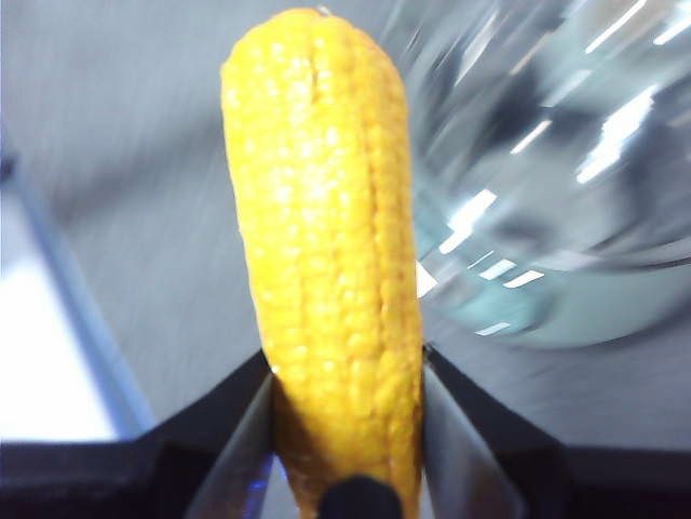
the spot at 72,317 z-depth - 390 mm
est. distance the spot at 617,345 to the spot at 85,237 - 429 mm
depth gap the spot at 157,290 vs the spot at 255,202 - 295 mm
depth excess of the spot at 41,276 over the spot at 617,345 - 64 mm
